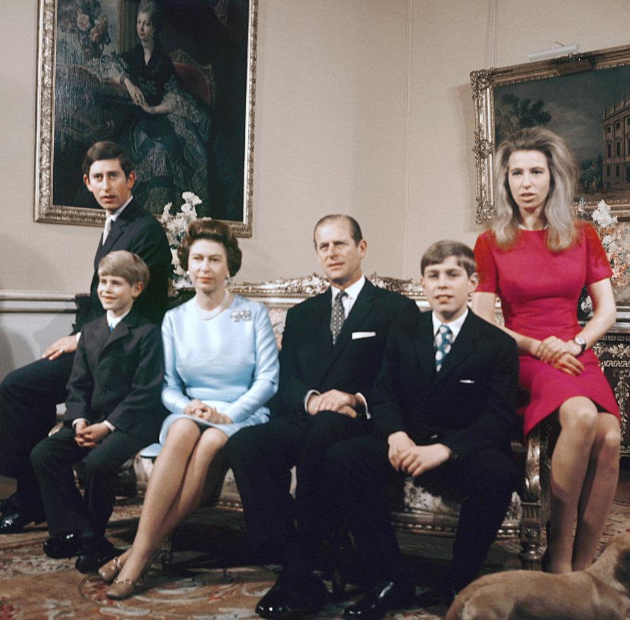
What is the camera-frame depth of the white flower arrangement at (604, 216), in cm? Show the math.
Edge pixels: (598, 201), (614, 225)
True size across the view: about 17.8 cm
Apparent size = sqrt((614 - 598)^2 + (225 - 201)^2) = 29 px
Focal length: about 800 px
Depth = focal length * true size / apparent size = 800 * 17.8 / 29 = 491.0 cm
